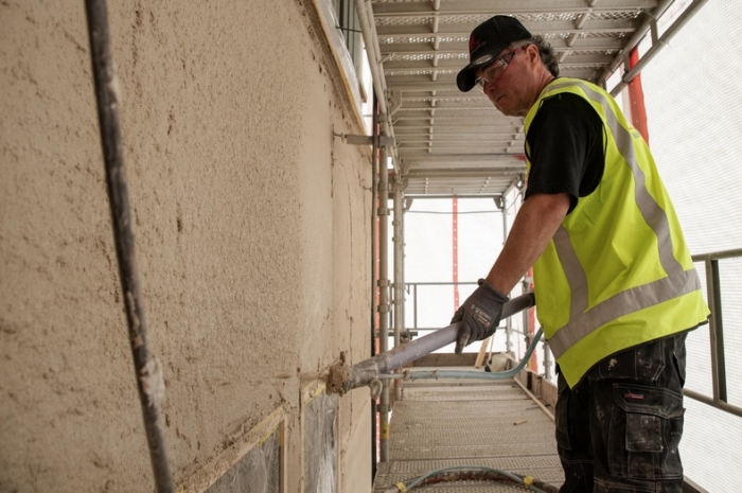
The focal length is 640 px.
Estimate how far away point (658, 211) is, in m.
1.613
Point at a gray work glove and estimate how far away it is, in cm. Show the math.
Location: (479, 315)
Edge pixels: (456, 353), (494, 288)
Span in the image = √((494 − 456)² + (353 − 288)²) = 75 px
Physical span ≈ 18.9 cm
Depth = focal length × physical span ÷ span in the image = 640 × 18.9 ÷ 75 = 161.3 cm
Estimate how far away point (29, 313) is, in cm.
86.3
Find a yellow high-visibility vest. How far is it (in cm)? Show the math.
Location: (614, 254)
Edge pixels: (612, 98), (614, 352)
Span in the image = √((614 − 612)² + (352 − 98)²) = 254 px
Physical span ≈ 64.3 cm
Depth = focal length × physical span ÷ span in the image = 640 × 64.3 ÷ 254 = 162.0 cm
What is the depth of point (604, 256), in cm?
160.9
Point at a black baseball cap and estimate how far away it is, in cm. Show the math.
Location: (489, 46)
Edge pixels: (456, 84), (514, 17)
Span in the image = √((514 − 456)² + (84 − 17)²) = 89 px
Physical span ≈ 25.9 cm
Depth = focal length × physical span ÷ span in the image = 640 × 25.9 ÷ 89 = 186.2 cm
